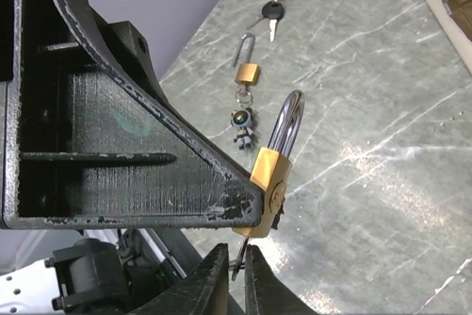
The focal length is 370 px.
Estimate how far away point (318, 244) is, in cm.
41.9
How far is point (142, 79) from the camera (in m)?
0.175
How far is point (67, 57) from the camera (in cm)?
13.1
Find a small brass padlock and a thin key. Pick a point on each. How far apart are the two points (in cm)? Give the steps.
Small brass padlock: at (248, 72), depth ≈ 50.7 cm
Thin key: at (273, 10), depth ≈ 51.3 cm
Gap across the image ≈ 9.5 cm
Depth gap = 51.3 - 50.7 = 0.6 cm
Distance = √(gap across the image² + depth gap²) = √(9.5² + 0.6²) = 9.5 cm
